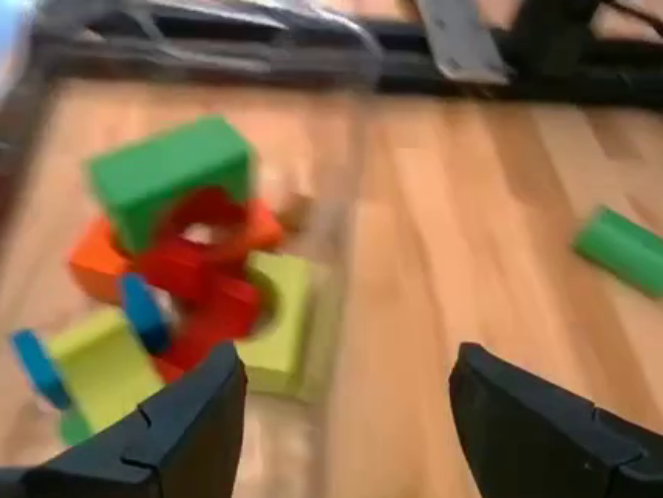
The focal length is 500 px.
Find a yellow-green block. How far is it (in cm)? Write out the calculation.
Position in the image: (112, 378)
Edges: (67, 390), (140, 345)
Size in pixels = √((140 − 67)² + (390 − 345)²) = 86 px
Real size ≈ 2.8 cm
Distance from the camera = focal length × real size ÷ size in pixels = 500 × 2.8 ÷ 86 = 16.3 cm
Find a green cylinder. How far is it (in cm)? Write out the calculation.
Position in the image: (646, 262)
Edges: (621, 279), (648, 231)
Size in pixels = √((648 − 621)² + (279 − 231)²) = 55 px
Real size ≈ 3.1 cm
Distance from the camera = focal length × real size ÷ size in pixels = 500 × 3.1 ÷ 55 = 28.2 cm
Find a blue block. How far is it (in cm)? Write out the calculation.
Position in the image: (142, 311)
Edges: (127, 274), (158, 351)
Size in pixels = √((158 − 127)² + (351 − 274)²) = 83 px
Real size ≈ 3.5 cm
Distance from the camera = focal length × real size ÷ size in pixels = 500 × 3.5 ÷ 83 = 21.1 cm
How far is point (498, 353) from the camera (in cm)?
25.8
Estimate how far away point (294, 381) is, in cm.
22.3
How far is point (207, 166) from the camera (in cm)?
20.1
